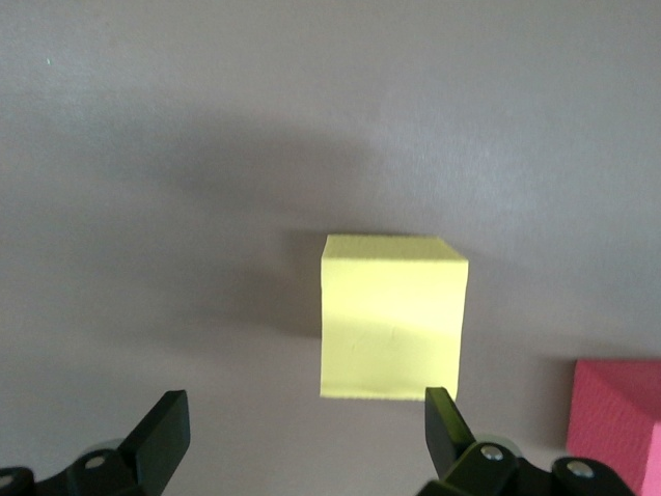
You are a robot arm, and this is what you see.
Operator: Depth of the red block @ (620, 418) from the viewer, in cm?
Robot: around 19.3 centimetres
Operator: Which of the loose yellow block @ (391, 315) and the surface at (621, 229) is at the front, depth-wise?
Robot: the loose yellow block @ (391, 315)
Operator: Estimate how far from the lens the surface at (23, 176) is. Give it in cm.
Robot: around 22.4 centimetres
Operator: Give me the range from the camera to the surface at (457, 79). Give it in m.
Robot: around 0.200 metres
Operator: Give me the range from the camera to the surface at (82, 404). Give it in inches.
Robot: around 9.8 inches
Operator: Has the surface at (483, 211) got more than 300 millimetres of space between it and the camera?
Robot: no
